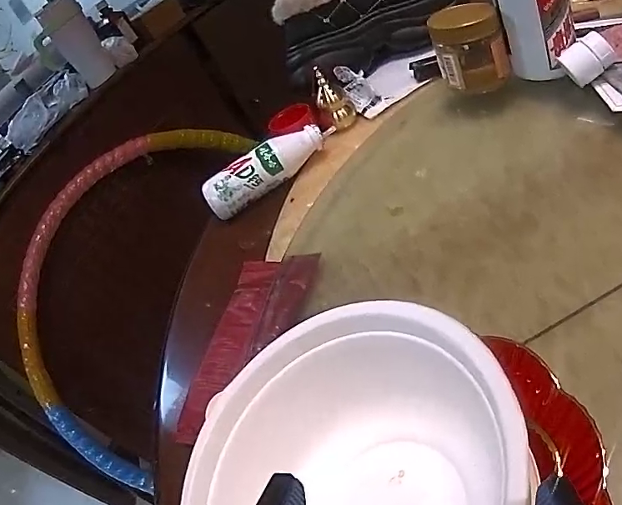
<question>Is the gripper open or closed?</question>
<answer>The gripper is open.</answer>
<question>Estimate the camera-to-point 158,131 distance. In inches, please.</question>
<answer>Looks like 49.4 in.</answer>
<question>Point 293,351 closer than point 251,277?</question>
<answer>Yep</answer>
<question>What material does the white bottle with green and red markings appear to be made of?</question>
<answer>Plastic.</answer>
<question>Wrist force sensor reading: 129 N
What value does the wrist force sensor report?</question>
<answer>The wrist force sensor reports 129 N.</answer>
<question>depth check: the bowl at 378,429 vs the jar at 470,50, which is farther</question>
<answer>Looks like the jar.</answer>
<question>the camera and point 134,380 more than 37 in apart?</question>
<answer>Yep</answer>
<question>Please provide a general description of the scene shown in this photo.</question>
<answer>The photo shows a cluttered round table with a white bowl in the foreground and a red, scalloped dish partly visible beside it. A white bottle with green and red markings, a red flat packet, a gold ornament and a jar with a gold-coloured lid are also visible. A multicoloured hoop appears on the left side of the view.</answer>
